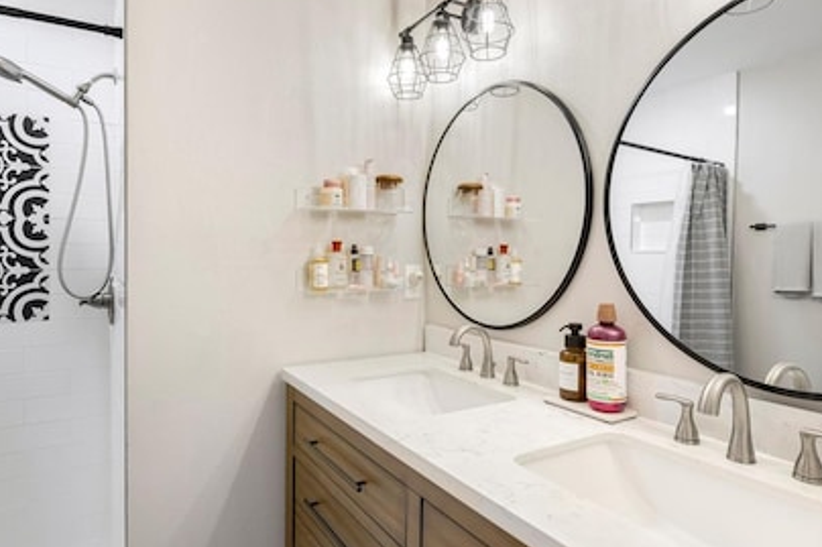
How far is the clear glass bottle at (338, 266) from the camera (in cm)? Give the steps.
Edge pixels: (336, 238), (338, 288)
Physical size ≈ 18.0 cm
Size in pixels = √((338 − 336)² + (288 − 238)²) = 50 px
Focal length ≈ 510 px
Depth = focal length × physical size ÷ size in pixels = 510 × 18.0 ÷ 50 = 183.6 cm
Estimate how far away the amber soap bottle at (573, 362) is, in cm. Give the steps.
Edge pixels: (572, 322), (571, 402)
Physical size ≈ 20.5 cm
Size in pixels = √((572 − 571)² + (402 − 322)²) = 80 px
Depth = focal length × physical size ÷ size in pixels = 510 × 20.5 ÷ 80 = 130.7 cm
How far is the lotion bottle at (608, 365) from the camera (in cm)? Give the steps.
Edge pixels: (607, 302), (606, 414)
Physical size ≈ 26.8 cm
Size in pixels = √((607 − 606)² + (414 − 302)²) = 112 px
Depth = focal length × physical size ÷ size in pixels = 510 × 26.8 ÷ 112 = 122.0 cm
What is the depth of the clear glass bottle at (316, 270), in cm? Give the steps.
Edge pixels: (318, 247), (318, 292)
Physical size ≈ 15.7 cm
Size in pixels = 292 − 247 = 45 px
Depth = focal length × physical size ÷ size in pixels = 510 × 15.7 ÷ 45 = 177.9 cm
